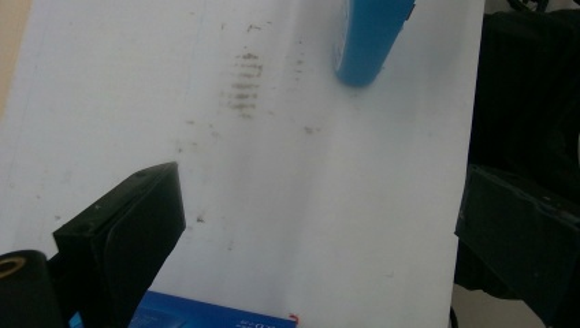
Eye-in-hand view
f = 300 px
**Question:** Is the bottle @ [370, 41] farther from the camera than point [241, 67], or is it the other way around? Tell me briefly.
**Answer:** Point [241, 67] is farther.

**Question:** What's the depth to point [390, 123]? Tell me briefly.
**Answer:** 30.5 centimeters, roughly.

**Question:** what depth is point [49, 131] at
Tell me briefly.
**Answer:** Depth: 32.4 centimeters.

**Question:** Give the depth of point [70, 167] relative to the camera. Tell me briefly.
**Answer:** 31.8 centimeters from the camera.

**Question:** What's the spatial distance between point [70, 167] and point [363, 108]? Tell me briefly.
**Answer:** roughly 31.9 centimeters

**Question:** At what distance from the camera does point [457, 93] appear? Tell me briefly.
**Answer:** Depth: 30.5 centimeters.

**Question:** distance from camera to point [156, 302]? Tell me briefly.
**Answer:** Depth: 28.1 centimeters.

